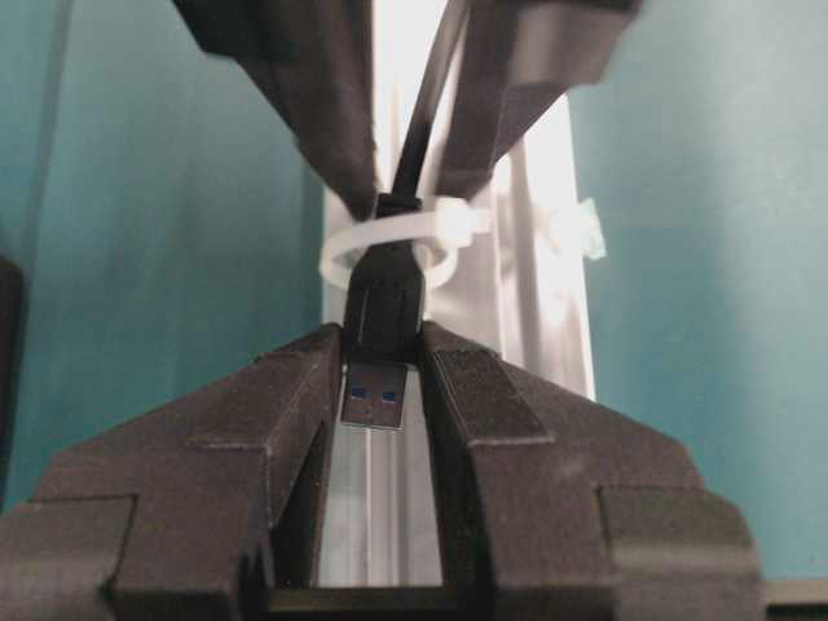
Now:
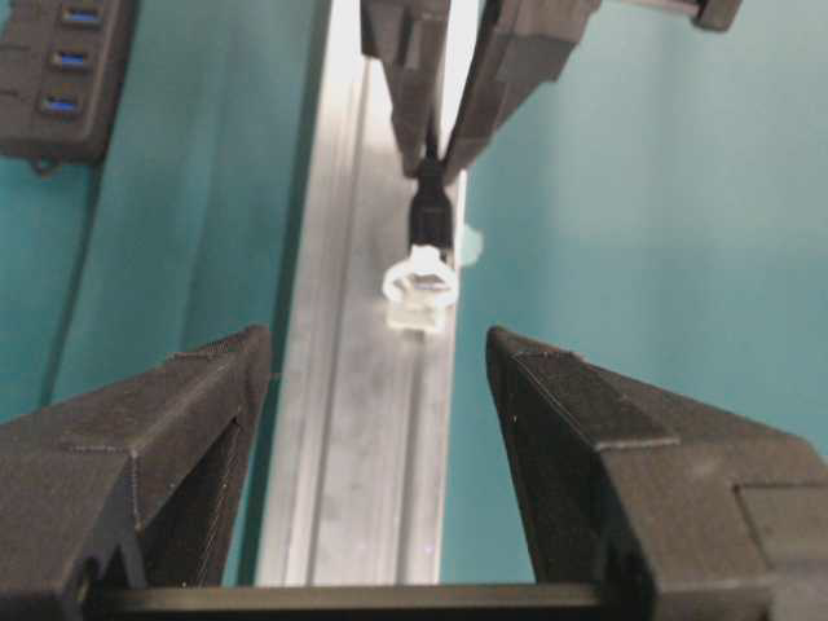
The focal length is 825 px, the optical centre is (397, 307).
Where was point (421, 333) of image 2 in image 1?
out of view
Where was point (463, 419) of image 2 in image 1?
out of view
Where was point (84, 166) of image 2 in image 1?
out of view
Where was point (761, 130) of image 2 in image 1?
out of view
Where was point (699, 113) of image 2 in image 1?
out of view
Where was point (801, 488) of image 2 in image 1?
on the gripper
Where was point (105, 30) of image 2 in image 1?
out of view
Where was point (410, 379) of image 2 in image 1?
out of view
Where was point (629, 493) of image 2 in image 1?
on the gripper
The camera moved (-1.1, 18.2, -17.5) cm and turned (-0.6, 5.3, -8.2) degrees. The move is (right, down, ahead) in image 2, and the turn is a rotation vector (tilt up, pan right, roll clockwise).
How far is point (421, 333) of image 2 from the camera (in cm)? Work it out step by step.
In image 1: out of view, so can't triangulate
Estimated depth ≈ 30.8 cm
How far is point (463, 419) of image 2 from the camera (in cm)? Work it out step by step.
In image 1: out of view, so can't triangulate
Estimated depth ≈ 31.1 cm
